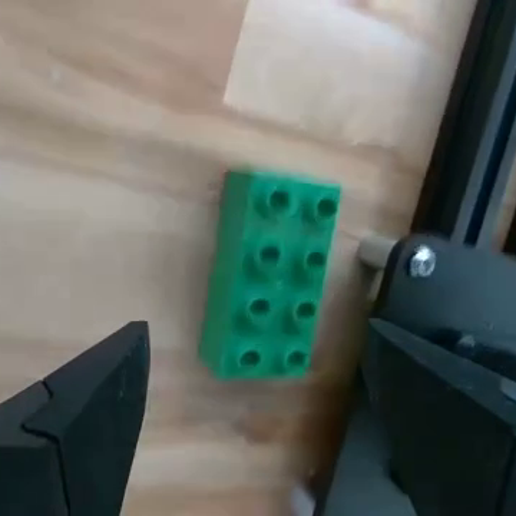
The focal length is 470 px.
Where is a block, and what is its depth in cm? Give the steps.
Position in the image: (280, 208)
Endpoints: (247, 377), (285, 175)
Size in the image = √((285 − 247)² + (377 − 175)²) = 206 px
True size ≈ 6.3 cm
Depth = focal length × true size / size in the image = 470 × 6.3 / 206 = 14.4 cm
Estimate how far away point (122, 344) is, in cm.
9.1
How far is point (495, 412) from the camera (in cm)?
6.3
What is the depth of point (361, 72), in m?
0.160
